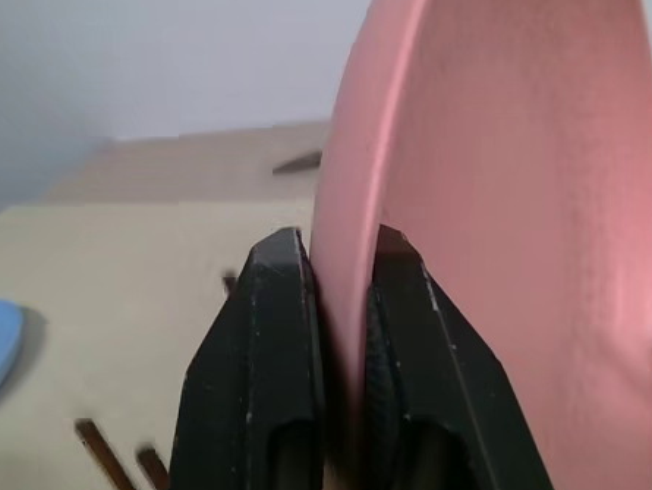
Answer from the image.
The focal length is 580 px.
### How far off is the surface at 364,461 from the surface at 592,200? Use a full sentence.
The actual distance between the surface at 592,200 and the surface at 364,461 is close to 0.169 metres.

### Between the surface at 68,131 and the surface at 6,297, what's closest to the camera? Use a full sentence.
In the depth comparison of the surface at 68,131 and the surface at 6,297, the closer one is the surface at 6,297.

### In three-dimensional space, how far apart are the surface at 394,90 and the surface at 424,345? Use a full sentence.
As the crow flies, the surface at 394,90 to the surface at 424,345 is 0.030 metres.

